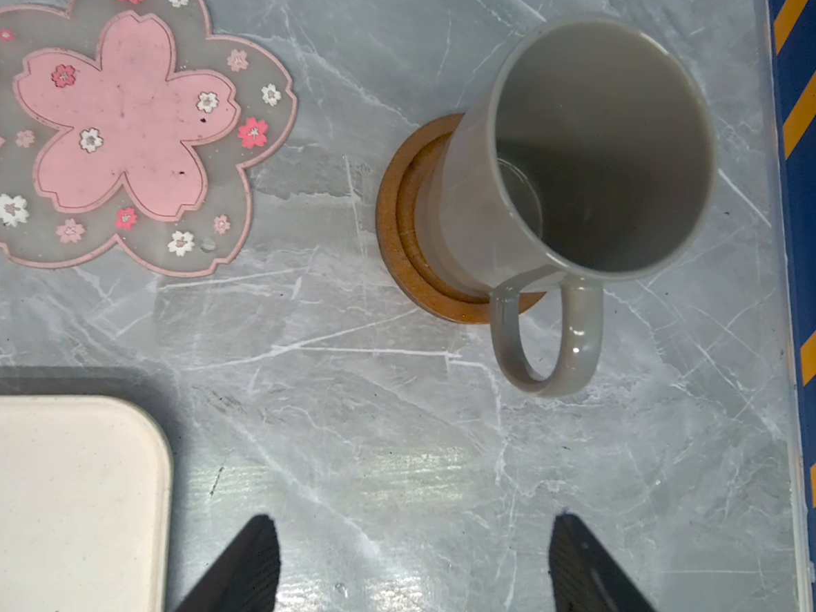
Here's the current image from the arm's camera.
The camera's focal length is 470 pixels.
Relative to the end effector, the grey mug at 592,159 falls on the right.
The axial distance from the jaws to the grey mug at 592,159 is 14.4 centimeters.
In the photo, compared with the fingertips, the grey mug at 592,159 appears higher.
